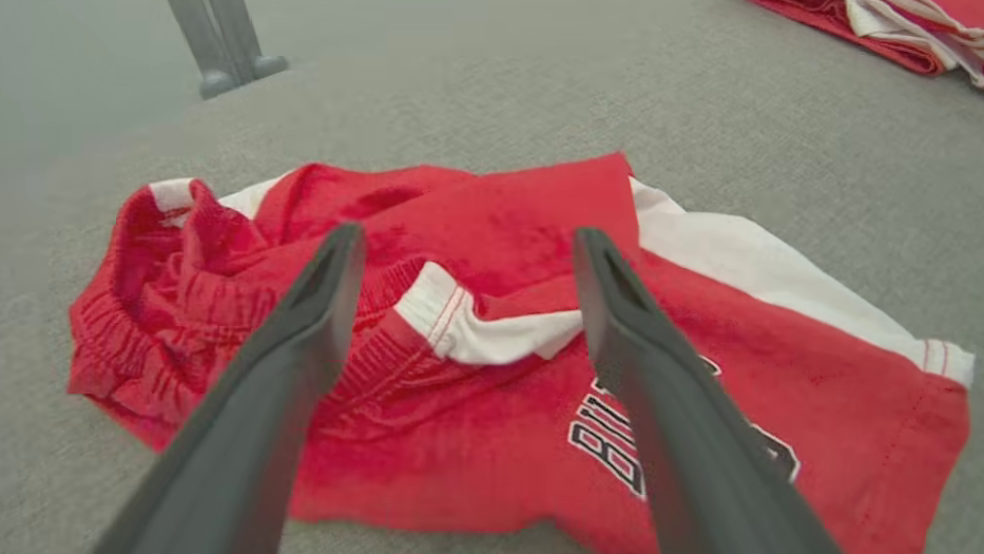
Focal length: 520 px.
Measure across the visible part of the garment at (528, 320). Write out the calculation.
Physical size ≈ 13.2 cm
Edge pixels: (488, 530), (558, 166)
Size in the image = √((558 - 488)² + (530 - 166)²) = 371 px
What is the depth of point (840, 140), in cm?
29.3
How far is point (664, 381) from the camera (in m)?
0.072
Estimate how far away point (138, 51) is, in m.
0.563
